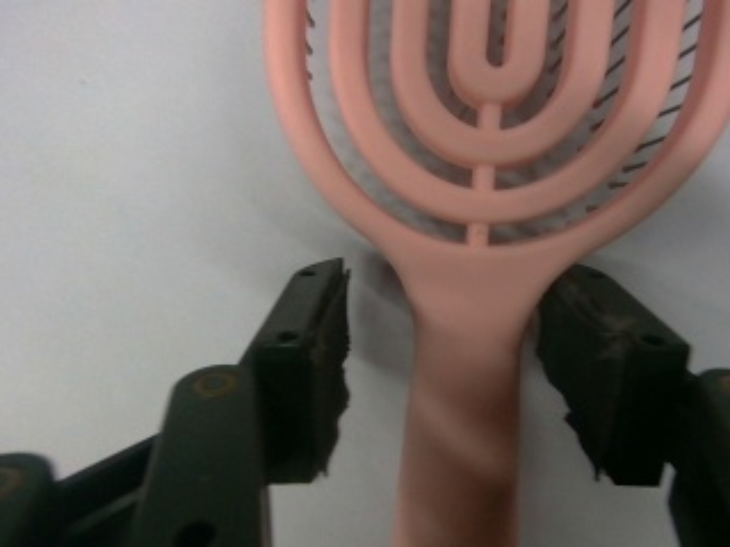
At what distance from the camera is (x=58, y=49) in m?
0.12

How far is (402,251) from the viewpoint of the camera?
80 mm

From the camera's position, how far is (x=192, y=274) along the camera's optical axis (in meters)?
0.12

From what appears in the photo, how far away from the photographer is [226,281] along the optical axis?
0.12m

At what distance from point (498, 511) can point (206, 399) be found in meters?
0.06

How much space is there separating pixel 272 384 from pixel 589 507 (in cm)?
8.9

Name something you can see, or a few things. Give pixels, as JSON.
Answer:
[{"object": "pink vented hairbrush", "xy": [507, 112]}]

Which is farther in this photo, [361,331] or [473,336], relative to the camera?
[361,331]

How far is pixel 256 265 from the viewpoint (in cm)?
11.5

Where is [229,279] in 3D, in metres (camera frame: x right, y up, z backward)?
(-0.031, -0.001, -0.116)

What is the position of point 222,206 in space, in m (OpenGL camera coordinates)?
(-0.032, 0.015, -0.115)

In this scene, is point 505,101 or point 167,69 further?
point 167,69

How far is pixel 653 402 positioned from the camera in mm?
65

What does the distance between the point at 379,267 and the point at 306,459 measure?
0.166ft

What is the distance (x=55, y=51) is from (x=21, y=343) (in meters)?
0.07

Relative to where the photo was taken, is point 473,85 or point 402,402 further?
point 402,402

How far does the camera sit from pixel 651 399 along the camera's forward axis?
0.07 metres

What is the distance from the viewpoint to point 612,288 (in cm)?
7.8
